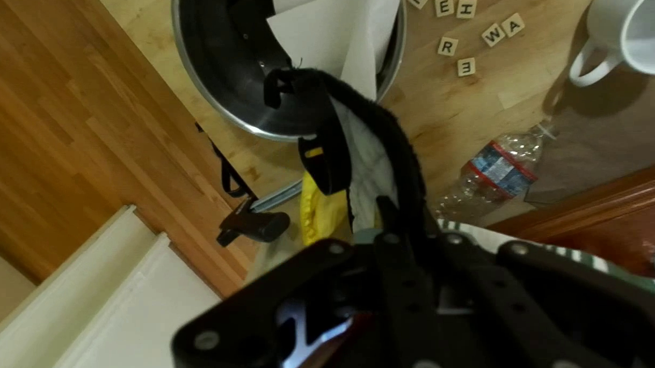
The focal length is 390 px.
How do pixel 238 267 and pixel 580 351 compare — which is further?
pixel 238 267

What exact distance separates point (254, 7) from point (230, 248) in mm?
1648

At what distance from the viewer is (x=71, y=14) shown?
1.440m

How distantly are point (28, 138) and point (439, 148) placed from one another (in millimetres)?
1933

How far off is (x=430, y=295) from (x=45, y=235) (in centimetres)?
247.6

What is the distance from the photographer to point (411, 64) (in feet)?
1.524

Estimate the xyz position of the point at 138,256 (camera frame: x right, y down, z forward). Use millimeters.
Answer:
(-858, 330, 1784)

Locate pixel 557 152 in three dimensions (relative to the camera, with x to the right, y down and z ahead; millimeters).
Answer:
(285, -40, 490)

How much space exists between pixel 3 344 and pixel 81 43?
1.064 m

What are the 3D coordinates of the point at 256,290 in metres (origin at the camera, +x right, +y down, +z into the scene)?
(-0.018, 0.027, 0.101)

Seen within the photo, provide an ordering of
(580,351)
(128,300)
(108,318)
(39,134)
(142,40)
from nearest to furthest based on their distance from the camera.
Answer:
(580,351)
(142,40)
(108,318)
(128,300)
(39,134)

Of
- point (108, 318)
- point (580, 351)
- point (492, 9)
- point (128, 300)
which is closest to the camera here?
point (580, 351)

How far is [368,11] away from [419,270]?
232mm

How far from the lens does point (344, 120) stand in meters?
0.185

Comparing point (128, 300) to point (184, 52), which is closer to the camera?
point (184, 52)

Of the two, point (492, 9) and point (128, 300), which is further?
point (128, 300)

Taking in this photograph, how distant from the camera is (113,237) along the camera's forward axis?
1.691 meters

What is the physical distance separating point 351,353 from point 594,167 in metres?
0.526

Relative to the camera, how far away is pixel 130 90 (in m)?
1.562

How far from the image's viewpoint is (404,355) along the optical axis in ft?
0.236

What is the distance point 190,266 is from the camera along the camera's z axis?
2.019 metres

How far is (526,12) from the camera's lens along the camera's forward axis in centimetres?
42.2

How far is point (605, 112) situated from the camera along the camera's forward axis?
0.461 m
